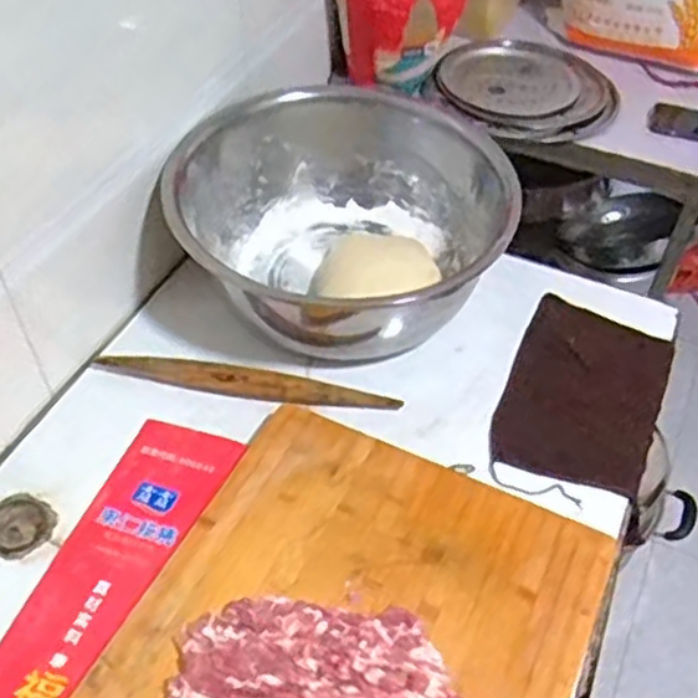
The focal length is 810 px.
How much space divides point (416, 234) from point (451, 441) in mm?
353

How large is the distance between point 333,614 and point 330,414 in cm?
25.3

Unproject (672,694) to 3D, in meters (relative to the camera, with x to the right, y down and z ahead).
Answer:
(0.550, 0.588, 1.320)

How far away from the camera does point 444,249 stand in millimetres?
1079

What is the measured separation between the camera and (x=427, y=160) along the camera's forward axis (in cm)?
107.6

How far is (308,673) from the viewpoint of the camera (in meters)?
0.651

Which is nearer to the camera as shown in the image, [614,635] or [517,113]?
[517,113]

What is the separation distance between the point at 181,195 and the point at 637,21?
81.7 cm

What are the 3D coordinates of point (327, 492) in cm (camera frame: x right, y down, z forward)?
(-2.1, 14.0, 78.9)

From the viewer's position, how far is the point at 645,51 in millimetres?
1310

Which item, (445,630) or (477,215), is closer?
(445,630)

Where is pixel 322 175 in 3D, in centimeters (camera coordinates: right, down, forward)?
(-3.5, -23.4, 112.5)

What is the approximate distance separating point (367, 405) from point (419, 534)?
19.0cm

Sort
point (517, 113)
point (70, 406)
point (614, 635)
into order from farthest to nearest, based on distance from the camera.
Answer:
point (614, 635)
point (517, 113)
point (70, 406)

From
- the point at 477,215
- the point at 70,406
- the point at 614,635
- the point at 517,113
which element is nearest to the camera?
the point at 70,406

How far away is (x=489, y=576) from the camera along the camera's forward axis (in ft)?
2.394

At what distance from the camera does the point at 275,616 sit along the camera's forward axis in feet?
2.261

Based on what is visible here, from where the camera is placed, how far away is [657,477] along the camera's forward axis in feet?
4.244

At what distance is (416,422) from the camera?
2.900 feet

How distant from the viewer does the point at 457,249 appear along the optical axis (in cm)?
106.0

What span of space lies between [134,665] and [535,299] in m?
0.610

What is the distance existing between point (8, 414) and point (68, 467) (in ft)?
0.340

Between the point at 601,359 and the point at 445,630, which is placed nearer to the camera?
the point at 445,630
